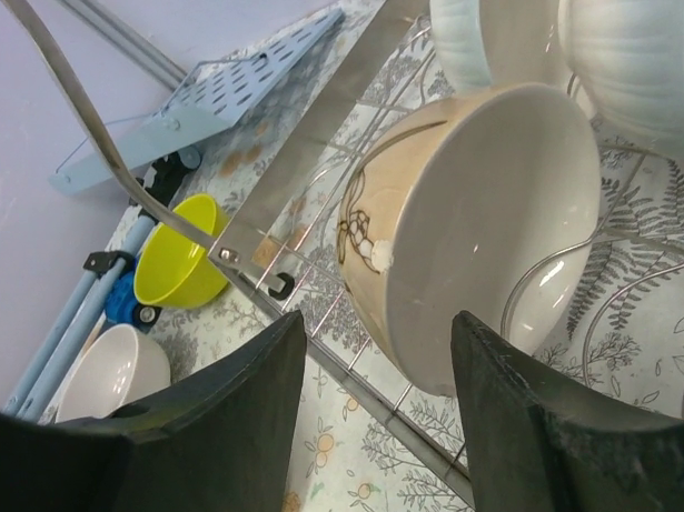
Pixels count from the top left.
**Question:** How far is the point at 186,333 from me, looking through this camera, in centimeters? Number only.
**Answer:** 46.1

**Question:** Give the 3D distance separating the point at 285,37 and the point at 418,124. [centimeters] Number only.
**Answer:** 55.5

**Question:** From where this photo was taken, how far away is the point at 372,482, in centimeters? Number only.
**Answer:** 26.4

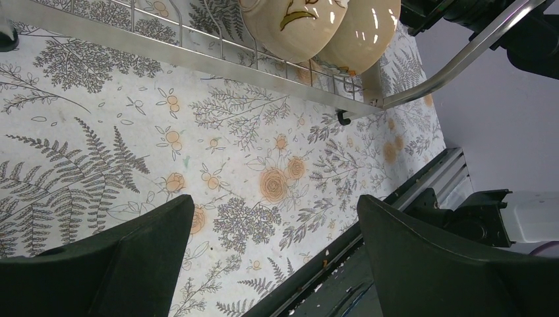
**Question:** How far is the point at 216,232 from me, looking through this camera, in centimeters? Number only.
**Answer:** 28.8

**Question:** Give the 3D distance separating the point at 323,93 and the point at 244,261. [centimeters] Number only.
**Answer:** 19.8

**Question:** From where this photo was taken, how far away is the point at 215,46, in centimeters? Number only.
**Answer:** 31.4

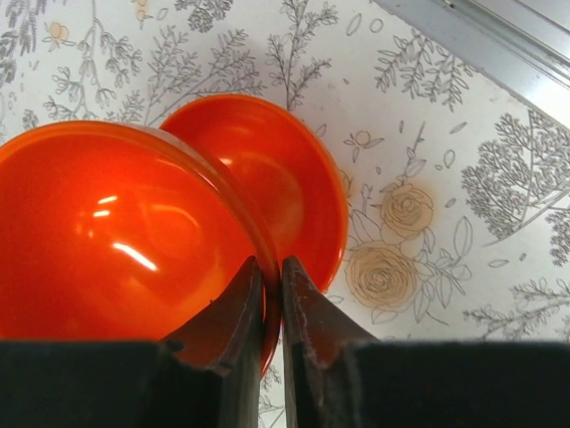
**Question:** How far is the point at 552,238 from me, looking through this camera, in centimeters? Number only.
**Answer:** 20.3

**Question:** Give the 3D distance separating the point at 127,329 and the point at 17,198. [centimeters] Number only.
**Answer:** 6.6

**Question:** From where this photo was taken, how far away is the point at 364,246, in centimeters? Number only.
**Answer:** 24.1

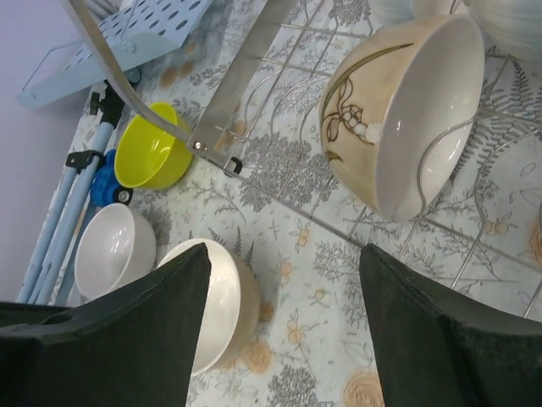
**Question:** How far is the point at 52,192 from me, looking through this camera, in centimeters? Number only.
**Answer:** 70.9

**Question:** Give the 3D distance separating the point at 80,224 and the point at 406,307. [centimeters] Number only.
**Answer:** 51.5

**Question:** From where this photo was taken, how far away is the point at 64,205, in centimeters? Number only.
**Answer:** 52.2

